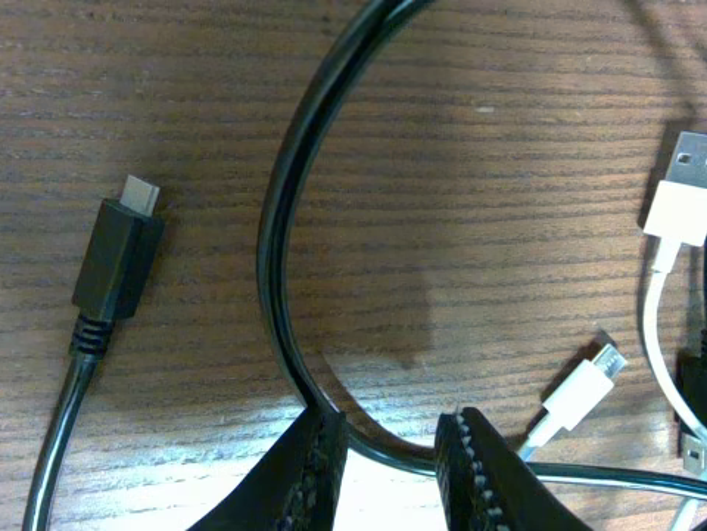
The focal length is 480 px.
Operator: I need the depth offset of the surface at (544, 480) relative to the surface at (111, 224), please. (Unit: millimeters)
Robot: Roughly 30 mm.
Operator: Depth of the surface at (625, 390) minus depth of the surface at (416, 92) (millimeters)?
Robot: It's 21 mm deeper.
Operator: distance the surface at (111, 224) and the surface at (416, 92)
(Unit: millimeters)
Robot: Best guess: 66 mm.
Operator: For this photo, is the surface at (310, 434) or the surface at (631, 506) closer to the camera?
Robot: The surface at (310, 434) is nearer the lens.
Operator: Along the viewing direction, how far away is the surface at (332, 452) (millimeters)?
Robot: About 93 mm from the camera.
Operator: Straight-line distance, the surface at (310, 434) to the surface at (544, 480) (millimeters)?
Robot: Close to 75 mm.
